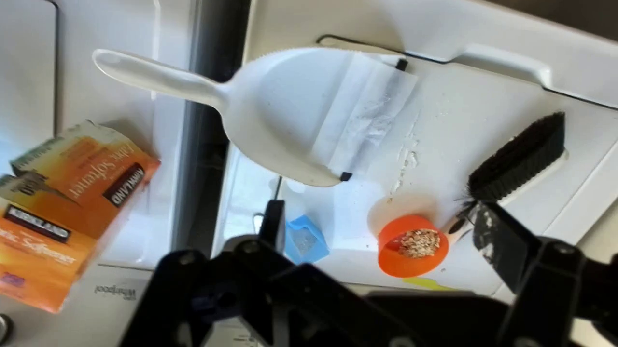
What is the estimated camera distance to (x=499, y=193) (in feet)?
1.811

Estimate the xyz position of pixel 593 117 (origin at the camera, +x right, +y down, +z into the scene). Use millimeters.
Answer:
(428, -87, 538)

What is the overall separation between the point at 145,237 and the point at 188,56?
0.305m

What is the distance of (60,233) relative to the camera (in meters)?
0.316

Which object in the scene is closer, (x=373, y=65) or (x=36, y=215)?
(x=36, y=215)

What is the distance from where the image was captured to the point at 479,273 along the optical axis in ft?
2.293

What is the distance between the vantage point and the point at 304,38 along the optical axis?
1.426ft

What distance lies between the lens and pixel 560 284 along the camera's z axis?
91 millimetres

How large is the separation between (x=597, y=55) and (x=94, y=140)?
25.96 inches

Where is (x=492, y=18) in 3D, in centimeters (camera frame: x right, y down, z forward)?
(22.6, -19.5, 44.2)

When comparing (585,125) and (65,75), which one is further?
(585,125)

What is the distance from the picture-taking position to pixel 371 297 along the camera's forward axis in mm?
96

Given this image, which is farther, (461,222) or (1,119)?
(461,222)

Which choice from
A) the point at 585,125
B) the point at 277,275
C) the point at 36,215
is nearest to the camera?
the point at 277,275

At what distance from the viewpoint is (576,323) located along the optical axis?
74.3cm

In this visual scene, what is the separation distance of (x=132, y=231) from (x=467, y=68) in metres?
0.548

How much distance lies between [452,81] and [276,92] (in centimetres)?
23.9

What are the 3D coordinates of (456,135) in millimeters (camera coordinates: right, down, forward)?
(216, -59, 526)

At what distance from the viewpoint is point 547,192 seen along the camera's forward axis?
60.7cm

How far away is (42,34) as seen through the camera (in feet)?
1.309

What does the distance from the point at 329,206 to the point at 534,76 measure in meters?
0.349

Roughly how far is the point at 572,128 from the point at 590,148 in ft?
0.195

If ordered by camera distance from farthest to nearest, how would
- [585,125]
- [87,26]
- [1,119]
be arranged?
[585,125], [1,119], [87,26]
